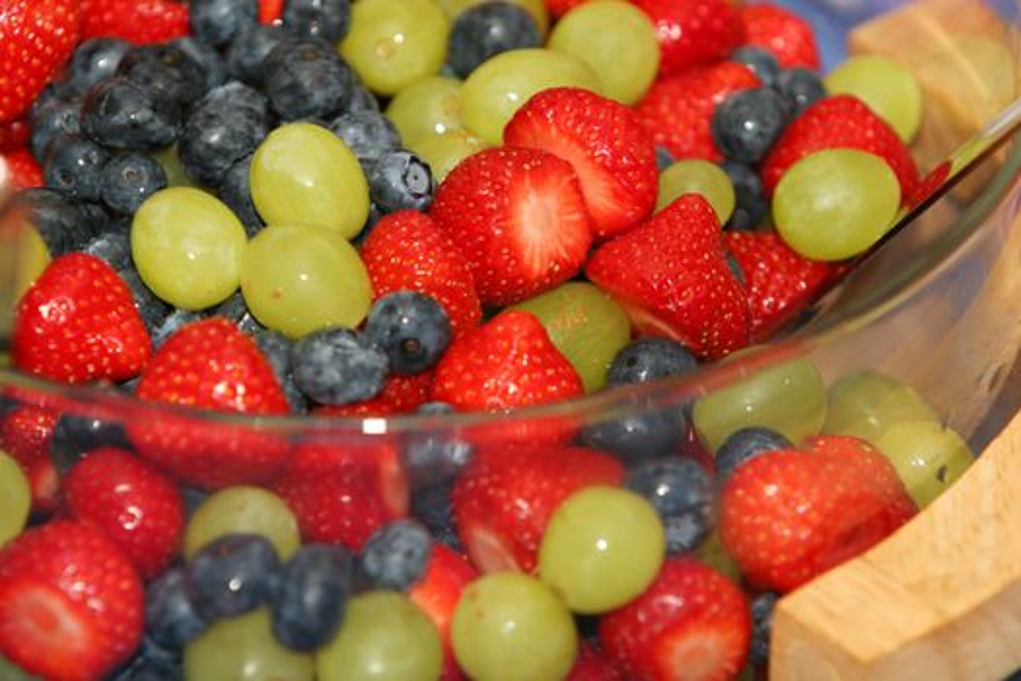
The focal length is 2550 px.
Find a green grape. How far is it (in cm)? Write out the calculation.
Position in the image: (516, 86)
Edge pixels: (461, 109), (582, 61)
Apparent span = √((582 − 461)² + (109 − 61)²) = 130 px
Physical span ≈ 2.5 cm
Depth = focal length × physical span / apparent span = 2550 × 2.5 / 130 = 49.0 cm
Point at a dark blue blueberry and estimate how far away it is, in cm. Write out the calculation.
Position in the image: (312, 596)
Edge pixels: (290, 648), (331, 547)
Apparent span = √((331 − 290)² + (648 − 547)²) = 109 px
Physical span ≈ 1.6 cm
Depth = focal length × physical span / apparent span = 2550 × 1.6 / 109 = 37.4 cm
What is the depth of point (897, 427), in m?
0.404
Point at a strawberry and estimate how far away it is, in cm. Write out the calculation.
Position in the image: (809, 510)
Edge pixels: (724, 541), (897, 477)
Apparent span = √((897 − 724)² + (541 − 477)²) = 184 px
Physical span ≈ 2.8 cm
Depth = focal length × physical span / apparent span = 2550 × 2.8 / 184 = 38.8 cm
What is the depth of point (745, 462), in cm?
38.3
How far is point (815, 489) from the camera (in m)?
0.383
